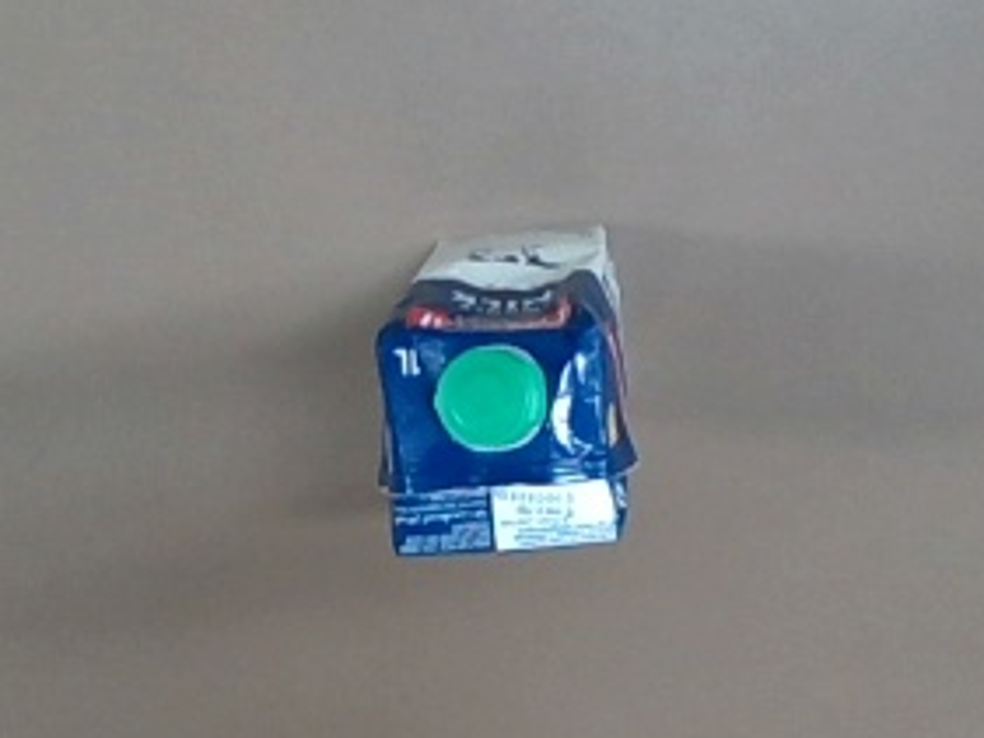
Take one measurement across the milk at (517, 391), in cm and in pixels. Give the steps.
True span ~ 7.2 cm
Edge pixels: (387, 401), (621, 384)
Span in pixels = sqrt((621 - 387)**2 + (401 - 384)**2) = 235 px
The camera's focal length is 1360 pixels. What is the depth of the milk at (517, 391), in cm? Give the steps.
Depth = focal length * true span / span in pixels = 1360 * 7.2 / 235 = 41.7 cm
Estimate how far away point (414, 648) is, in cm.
64.3
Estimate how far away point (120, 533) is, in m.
0.637
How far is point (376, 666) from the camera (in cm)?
64.5
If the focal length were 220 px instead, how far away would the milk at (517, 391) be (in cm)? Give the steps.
Depth = focal length * true span / span in pixels = 220 * 7.2 / 235 = 6.7 cm
